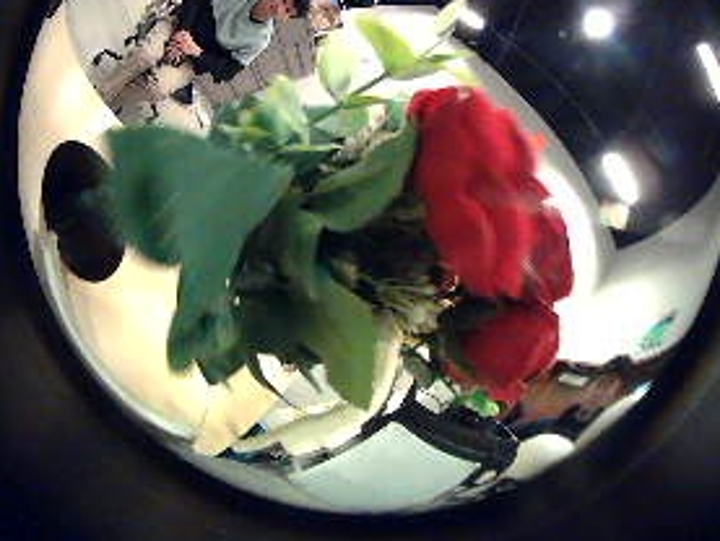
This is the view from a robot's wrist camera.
The image puts the spot at pixel (x=279, y=63) at a depth of 116.2 centimetres.
The distance from the camera to the spot at pixel (x=284, y=50) is 101.8 centimetres.
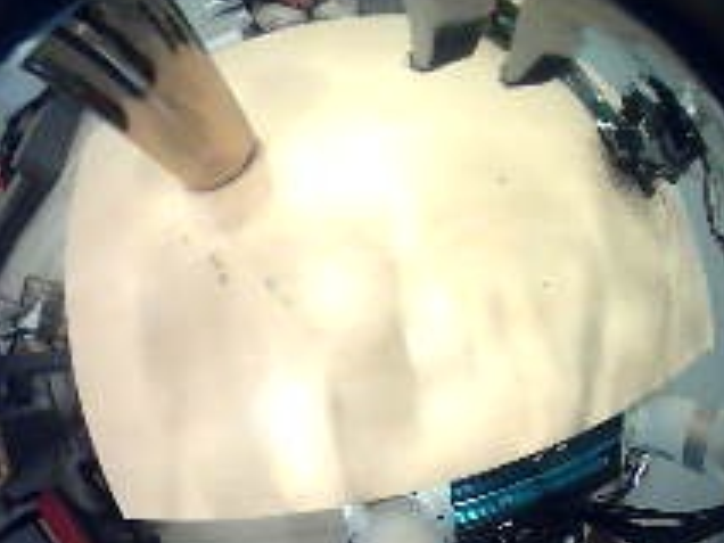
The image puts the spot at pixel (x=527, y=387) at a depth of 22.7 centimetres.
The distance from the camera to the spot at pixel (x=233, y=172) is 27.9 centimetres.
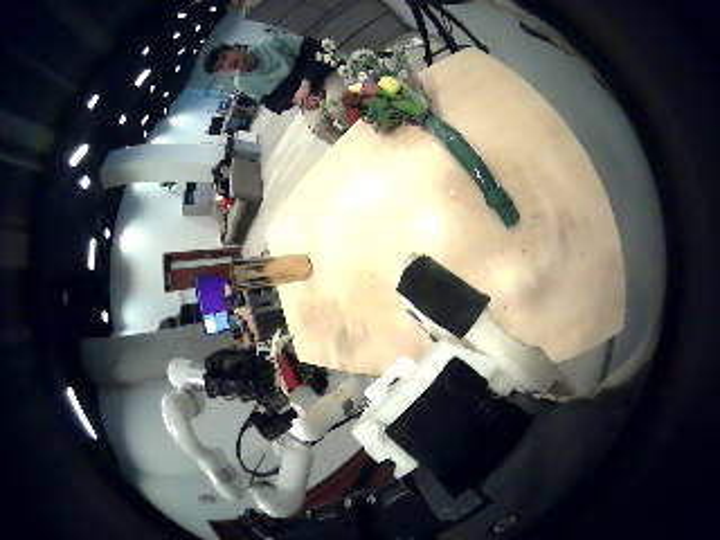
The image puts the spot at pixel (x=284, y=147) at a depth of 212.0 centimetres.
The distance from the camera to the spot at pixel (x=255, y=192) is 253.7 centimetres.
